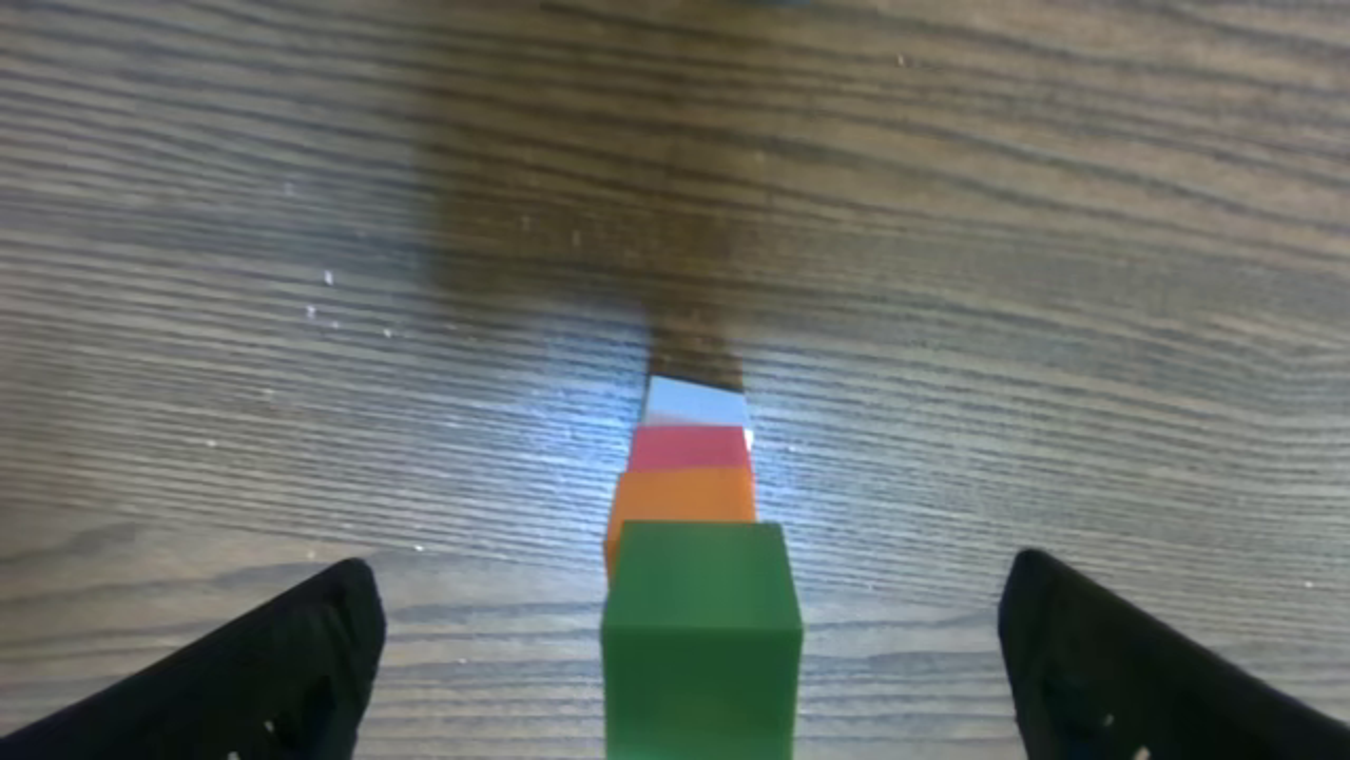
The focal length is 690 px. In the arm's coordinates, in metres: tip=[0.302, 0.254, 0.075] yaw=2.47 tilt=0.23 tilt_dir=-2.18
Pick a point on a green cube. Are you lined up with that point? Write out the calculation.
Green cube: at (701, 625)
Going straight down, the gripper lands at: (674, 599)
Gap right in the picture ~ 0.003 m
Gap up in the picture ~ 0.002 m
Picture right, in the arm's axes = (cos(yaw), sin(yaw)) = (cos(2.47), sin(2.47)) = (-0.783, 0.622)
Picture up, in the arm's axes = (-sin(yaw), cos(yaw)) = (-0.622, -0.783)
Move = gap right * picture right + gap up * picture up = 0.003 * (-0.783, 0.622) + 0.002 * (-0.622, -0.783) = (-0.004, 0.000) m
Goal = tip + move = (0.302, 0.254) + (-0.004, 0.000) = (0.298, 0.254) m
Distance to move = sqrt((-0.004)**2 + 0.000**2) = 0.004 m
Lined up (within 0.02 m)? 0.004 < 0.02, so yes
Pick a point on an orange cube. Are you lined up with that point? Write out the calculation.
Orange cube: at (705, 495)
Going straight down, the gripper lands at: (674, 599)
Gap right in the picture ~ 0.005 m
Gap up in the picture ~ 0.004 m
Picture right, in the arm's axes = (cos(yaw), sin(yaw)) = (cos(2.47), sin(2.47)) = (-0.783, 0.622)
Picture up, in the arm's axes = (-sin(yaw), cos(yaw)) = (-0.622, -0.783)
Move = gap right * picture right + gap up * picture up = 0.005 * (-0.783, 0.622) + 0.004 * (-0.622, -0.783) = (-0.006, 0.000) m
Goal = tip + move = (0.302, 0.254) + (-0.006, 0.000) = (0.296, 0.254) m
Distance to move = sqrt((-0.006)**2 + 0.000**2) = 0.006 m
Lined up (within 0.02 m)? 0.006 < 0.02, so yes
